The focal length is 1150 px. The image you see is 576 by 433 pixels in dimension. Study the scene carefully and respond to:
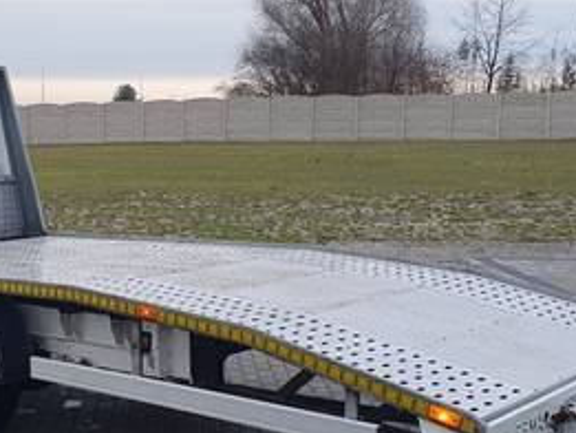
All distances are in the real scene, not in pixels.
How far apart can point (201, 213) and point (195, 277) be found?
14.6m

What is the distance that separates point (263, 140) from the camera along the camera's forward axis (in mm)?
65801

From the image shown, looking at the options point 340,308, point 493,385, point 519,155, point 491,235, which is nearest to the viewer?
point 493,385

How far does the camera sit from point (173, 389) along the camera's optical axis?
549 cm

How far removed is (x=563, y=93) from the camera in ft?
203

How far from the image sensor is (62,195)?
2505 cm

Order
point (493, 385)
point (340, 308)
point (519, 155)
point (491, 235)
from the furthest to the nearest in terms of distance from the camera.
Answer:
point (519, 155), point (491, 235), point (340, 308), point (493, 385)

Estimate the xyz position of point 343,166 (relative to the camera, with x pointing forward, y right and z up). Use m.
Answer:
(37.09, 1.71, 1.55)

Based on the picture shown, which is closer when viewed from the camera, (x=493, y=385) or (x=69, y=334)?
(x=493, y=385)

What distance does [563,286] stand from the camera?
12.7 metres

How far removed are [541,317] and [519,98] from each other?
190ft

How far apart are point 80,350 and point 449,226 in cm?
1317

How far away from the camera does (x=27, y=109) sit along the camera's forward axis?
225 feet

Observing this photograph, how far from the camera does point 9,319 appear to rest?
632 cm

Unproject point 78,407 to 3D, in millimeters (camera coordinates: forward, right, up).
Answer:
(7523, -1387, -1267)

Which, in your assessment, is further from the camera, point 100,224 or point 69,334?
point 100,224

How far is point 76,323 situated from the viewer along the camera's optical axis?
20.1ft

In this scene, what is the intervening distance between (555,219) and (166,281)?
14.5 metres

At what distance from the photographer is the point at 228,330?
16.9ft

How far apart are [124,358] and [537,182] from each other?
2344 cm

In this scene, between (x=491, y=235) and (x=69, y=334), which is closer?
(x=69, y=334)

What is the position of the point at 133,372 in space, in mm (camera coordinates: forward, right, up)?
(5862, -791, -799)

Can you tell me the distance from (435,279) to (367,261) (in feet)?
2.01
